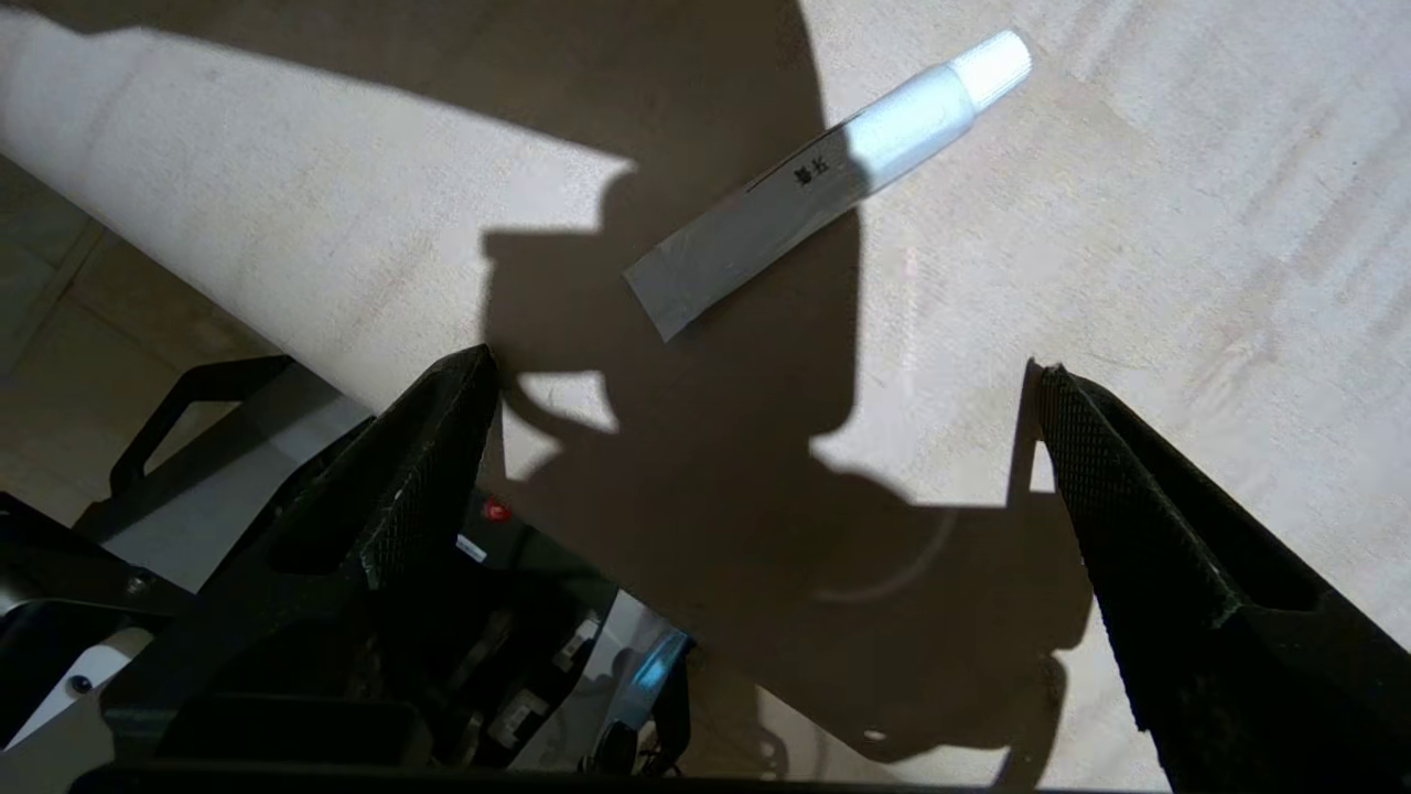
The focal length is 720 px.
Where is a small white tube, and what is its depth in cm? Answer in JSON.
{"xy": [827, 178], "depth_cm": 11.6}
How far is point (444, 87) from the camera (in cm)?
12.4
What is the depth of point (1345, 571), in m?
0.138
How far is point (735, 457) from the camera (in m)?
0.134
